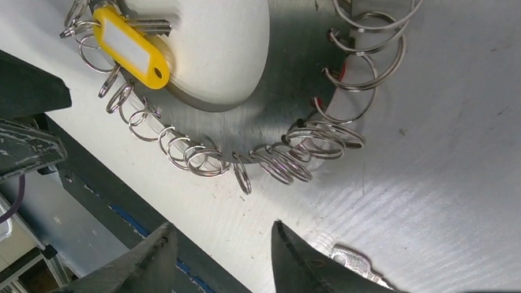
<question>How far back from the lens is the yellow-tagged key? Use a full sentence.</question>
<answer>Relative to the camera, the yellow-tagged key sits at a depth of 6.5 inches.</answer>
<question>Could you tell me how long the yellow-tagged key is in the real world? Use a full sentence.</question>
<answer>At its longest, the yellow-tagged key measures roughly 2.0 inches.</answer>
